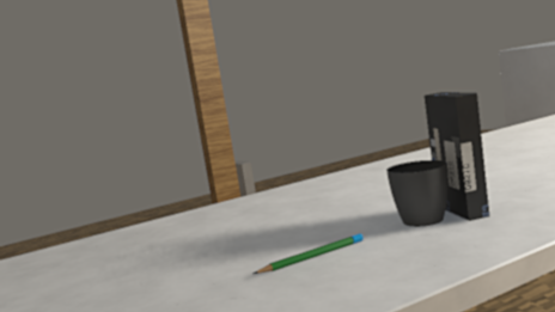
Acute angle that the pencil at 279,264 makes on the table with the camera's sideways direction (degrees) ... 28 degrees
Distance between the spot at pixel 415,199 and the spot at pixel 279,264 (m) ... 0.18 m
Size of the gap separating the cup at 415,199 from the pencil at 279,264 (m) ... 0.06 m
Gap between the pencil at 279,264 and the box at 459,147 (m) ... 0.13 m
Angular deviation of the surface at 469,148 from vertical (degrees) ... 0 degrees
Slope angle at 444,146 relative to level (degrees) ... 90 degrees
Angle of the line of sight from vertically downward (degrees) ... 82 degrees
